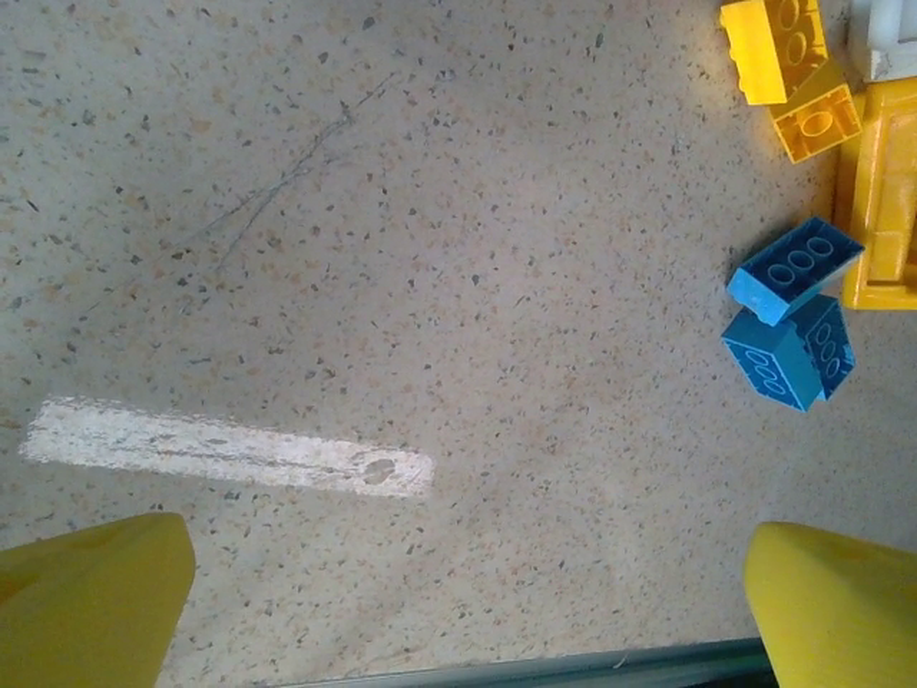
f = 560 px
How far forward until the jaws are level with the blue lego at (778,280)?
(a) 12.1 cm (b) 20.8 cm
Answer: (b)
The yellow lego at (778,49): lateral and vertical shift needed to align the TCP?
(a) 13.0 cm right and 7.7 cm down (b) 13.0 cm left and 7.7 cm down (c) 13.0 cm left and 7.7 cm up (d) 13.0 cm right and 7.7 cm up
Answer: (d)
Camera view: the blue lego at (778,280) left or right of the gripper?
(a) left (b) right
Answer: (b)
Please tell me the depth of the yellow lego at (778,49) as seen from the camera.
(a) 36.2 cm (b) 23.3 cm
Answer: (b)
